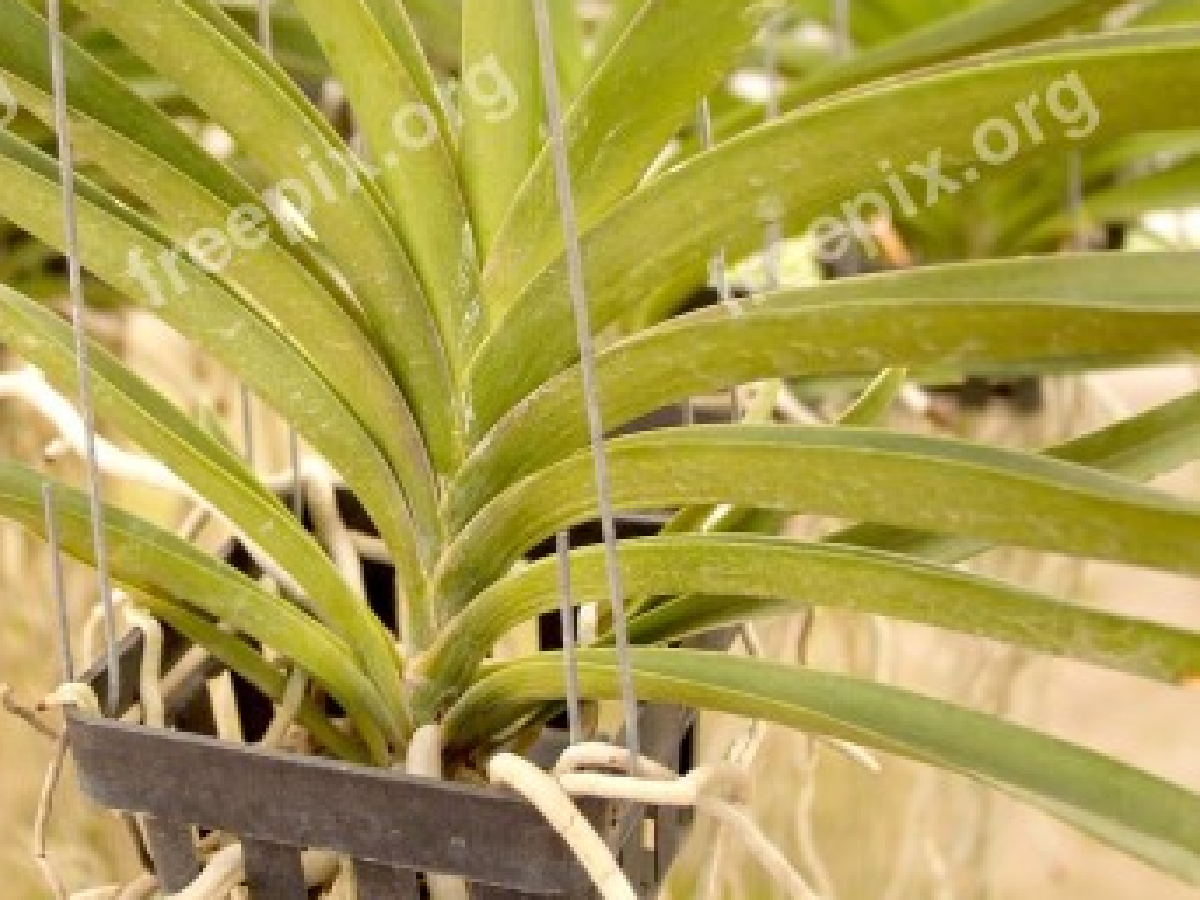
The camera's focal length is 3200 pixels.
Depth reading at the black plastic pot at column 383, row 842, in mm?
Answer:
about 516 millimeters
